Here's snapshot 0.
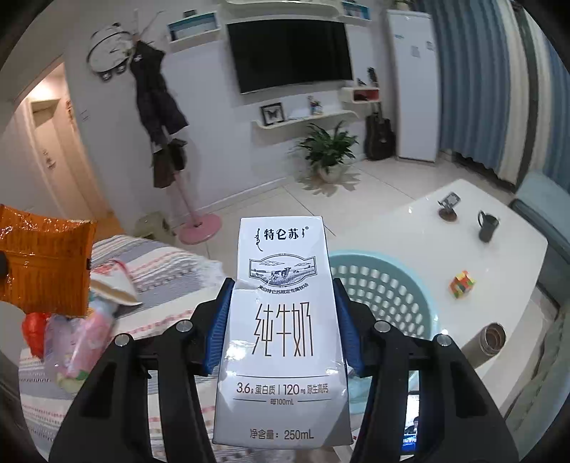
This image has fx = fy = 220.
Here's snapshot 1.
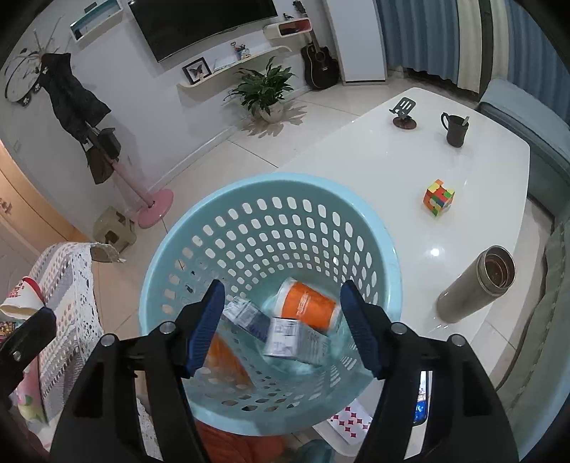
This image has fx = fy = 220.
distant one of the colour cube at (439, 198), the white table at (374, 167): white table
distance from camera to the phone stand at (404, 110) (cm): 60
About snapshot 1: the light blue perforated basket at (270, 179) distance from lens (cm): 26
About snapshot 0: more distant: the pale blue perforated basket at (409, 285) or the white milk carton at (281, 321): pale blue perforated basket
